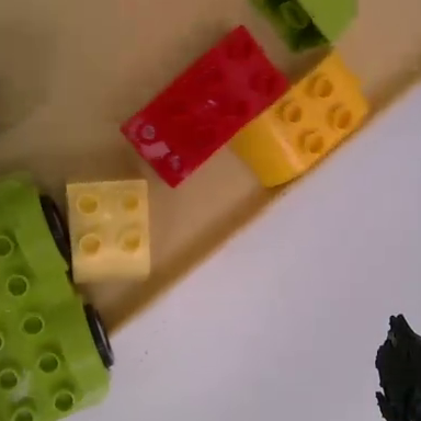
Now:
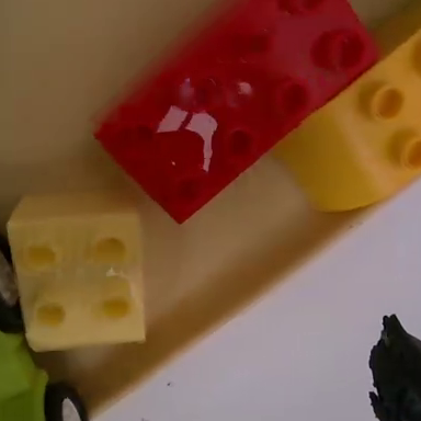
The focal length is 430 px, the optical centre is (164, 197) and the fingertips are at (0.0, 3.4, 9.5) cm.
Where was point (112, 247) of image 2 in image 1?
[130, 203]
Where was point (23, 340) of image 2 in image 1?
[69, 267]
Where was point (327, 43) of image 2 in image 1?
[256, 78]
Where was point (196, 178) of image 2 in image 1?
[183, 157]
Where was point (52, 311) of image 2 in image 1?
[91, 244]
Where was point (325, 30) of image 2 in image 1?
[254, 71]
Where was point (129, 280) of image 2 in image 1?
[140, 224]
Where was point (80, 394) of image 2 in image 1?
[102, 322]
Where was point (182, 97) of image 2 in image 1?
[175, 108]
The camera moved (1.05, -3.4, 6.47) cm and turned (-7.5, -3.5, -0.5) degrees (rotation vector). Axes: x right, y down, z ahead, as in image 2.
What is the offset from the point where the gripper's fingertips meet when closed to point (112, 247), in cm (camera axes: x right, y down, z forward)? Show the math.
In image 1: (130, 203)
Lens distortion: small
Without the rotation = (130, 203) rotated by (7.5, 3.5, 0.5) degrees = (156, 146)
Disparity in y = 146 - 247 = -101 px
Pixels from centre = 146 - 197 = -51 px
Depth = (focal length * move down - pixels from centre * move ahead) / disparity = (430 * (-3.4) - (-51) * 6.47) / (-101) = (-1462 - (-329.97)) / (-101) = -1132.03 / (-101) = 11.2 cm
Right of the camera = (x - centre x) * depth / focal length = (112 - 164) * 11.2 / 430 = -1.4 cm
Down from the camera = (y - centre y) * depth / focal length = (247 - 197) * 11.2 / 430 = 1.3 cm
From the fingertips = (right, down, depth) - fingertips = (-1.4, 1.3, 11.2) - (0.0, 3.4, 9.5) = (-1.4, -2.1, 1.7) cm
Between the fingers? no
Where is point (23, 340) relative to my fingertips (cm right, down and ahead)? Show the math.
In image 1: (69, 267)
Lens distortion: small
Without the rotation = (69, 267) rotated by (7.5, 3.5, 0.5) degrees = (97, 209)
Disparity in y = 209 - 340 = -131 px
Pixels from centre = 209 - 197 = 12 px
Depth = (focal length * move down - pixels from centre * move ahead) / disparity = (430 * (-3.4) - 12 * 6.47) / (-131) = (-1462 - 77.64) / (-131) = -1539.64 / (-131) = 11.8 cm
Right of the camera = (x - centre x) * depth / focal length = (23 - 164) * 11.8 / 430 = -3.9 cm
Down from the camera = (y - centre y) * depth / focal length = (340 - 197) * 11.8 / 430 = 3.9 cm
From the fingertips = (right, down, depth) - fingertips = (-3.9, 3.9, 11.8) - (0.0, 3.4, 9.5) = (-3.9, 0.5, 2.3) cm
Between the fingers? no
